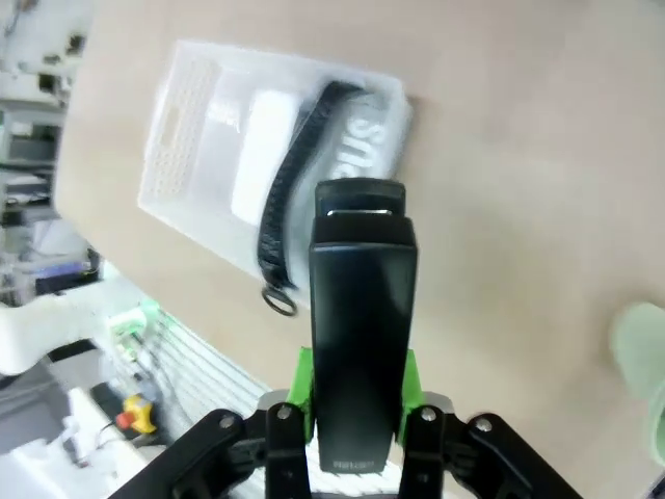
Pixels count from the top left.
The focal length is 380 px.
Prompt: point (493, 293) further than 600 mm from cam
Answer yes or no.
Response: no

Prompt: the black stapler near (362, 303) further than 200 mm from cam
Answer yes or no.
Response: no

Prompt: point (526, 299) further than 700 mm from cam
Answer yes or no.
Response: no

Prompt: point (584, 257) further than 120 mm from cam
Answer yes or no.
Response: yes

